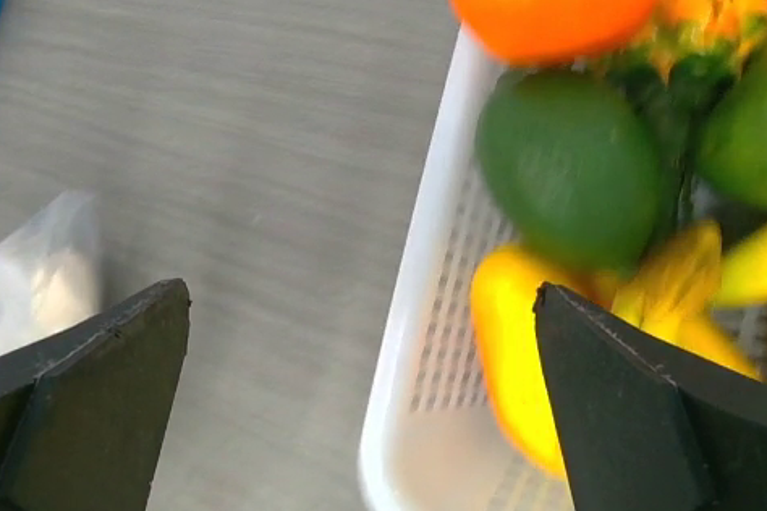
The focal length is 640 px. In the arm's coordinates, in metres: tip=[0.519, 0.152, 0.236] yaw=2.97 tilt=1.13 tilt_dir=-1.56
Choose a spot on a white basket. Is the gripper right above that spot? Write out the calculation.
White basket: at (416, 369)
Going straight down, the gripper lands at: (475, 328)
Error right in the image ≈ -0.021 m
Error up in the image ≈ -0.017 m
Image right, in the arm's axes = (cos(yaw), sin(yaw)) = (cos(2.97), sin(2.97)) = (-0.985, 0.171)
Image up, in the arm's axes = (-sin(yaw), cos(yaw)) = (-0.171, -0.985)
Move = error right × image right + error up × image up = -0.021 × (-0.985, 0.171) + (-0.017) × (-0.171, -0.985) = (0.024, 0.013) m
Target = tip + move = (0.519, 0.152) + (0.024, 0.013) = (0.543, 0.165) m
Length of the move = √(0.024² + 0.013²) = 0.027 m
Lined up (within 0.02 m)? 0.027 ≥ 0.02, so no
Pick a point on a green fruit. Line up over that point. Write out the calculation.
Green fruit: at (573, 167)
Going straight down, the gripper lands at: (475, 328)
Error right in the image ≈ 0.047 m
Error up in the image ≈ 0.053 m
Image right, in the arm's axes = (cos(yaw), sin(yaw)) = (cos(2.97), sin(2.97)) = (-0.985, 0.171)
Image up, in the arm's axes = (-sin(yaw), cos(yaw)) = (-0.171, -0.985)
Move = error right × image right + error up × image up = 0.047 × (-0.985, 0.171) + 0.053 × (-0.171, -0.985) = (-0.055, -0.044) m
Target = tip + move = (0.519, 0.152) + (-0.055, -0.044) = (0.464, 0.108) m
Length of the move = √((-0.055)² + (-0.044)²) = 0.070 m
Lined up before moving (within 0.02 m)? 0.070 ≥ 0.02, so no
